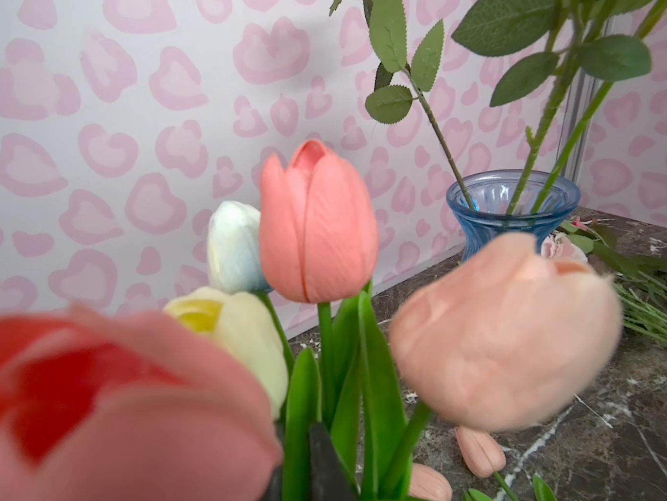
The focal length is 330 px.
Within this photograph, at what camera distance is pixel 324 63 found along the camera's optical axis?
0.44m

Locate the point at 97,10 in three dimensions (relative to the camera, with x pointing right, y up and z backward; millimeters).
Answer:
(-237, 225, -301)

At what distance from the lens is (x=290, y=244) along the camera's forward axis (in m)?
0.08

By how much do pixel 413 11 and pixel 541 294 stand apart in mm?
530

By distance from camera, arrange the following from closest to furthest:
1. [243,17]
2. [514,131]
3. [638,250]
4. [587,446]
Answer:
[587,446], [243,17], [638,250], [514,131]

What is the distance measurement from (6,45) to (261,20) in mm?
257

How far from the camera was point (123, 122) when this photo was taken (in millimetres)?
341

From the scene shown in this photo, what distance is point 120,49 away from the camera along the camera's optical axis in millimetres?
320

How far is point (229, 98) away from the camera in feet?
1.28

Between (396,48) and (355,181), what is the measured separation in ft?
0.85

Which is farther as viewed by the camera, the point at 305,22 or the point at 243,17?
the point at 305,22

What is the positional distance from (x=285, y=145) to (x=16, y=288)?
1.194 feet

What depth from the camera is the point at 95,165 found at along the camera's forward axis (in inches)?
13.34

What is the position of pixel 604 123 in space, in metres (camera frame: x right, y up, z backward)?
(0.518, 0.230, -0.707)

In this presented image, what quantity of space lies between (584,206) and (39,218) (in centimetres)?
98.3

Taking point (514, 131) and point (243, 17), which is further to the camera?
point (514, 131)

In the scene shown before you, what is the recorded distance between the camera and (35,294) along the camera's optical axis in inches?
13.53

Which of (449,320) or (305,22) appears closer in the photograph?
(449,320)

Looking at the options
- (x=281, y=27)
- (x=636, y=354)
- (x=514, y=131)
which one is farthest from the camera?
(x=514, y=131)

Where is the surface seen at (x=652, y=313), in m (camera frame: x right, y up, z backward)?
(0.365, -0.068, -0.426)

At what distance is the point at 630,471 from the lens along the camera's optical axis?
325 mm

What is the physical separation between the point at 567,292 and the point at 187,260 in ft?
1.42

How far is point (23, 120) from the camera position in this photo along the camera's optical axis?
0.29m
